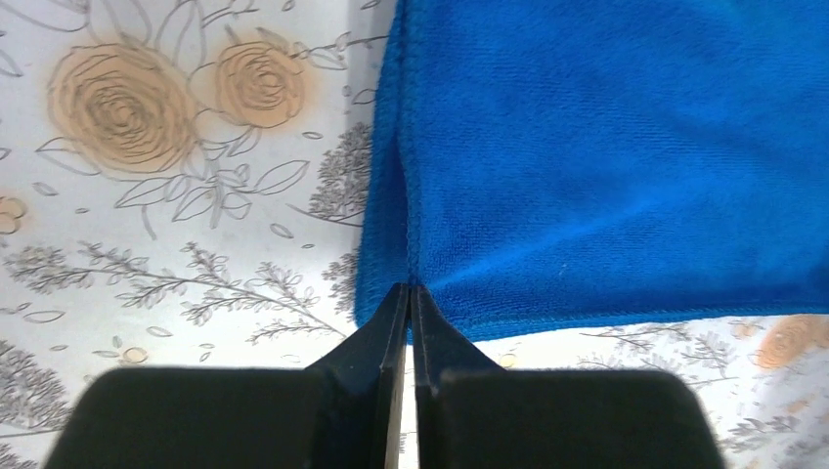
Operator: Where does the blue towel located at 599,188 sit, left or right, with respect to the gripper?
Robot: right
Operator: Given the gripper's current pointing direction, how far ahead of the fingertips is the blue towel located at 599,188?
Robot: ~0.044 metres
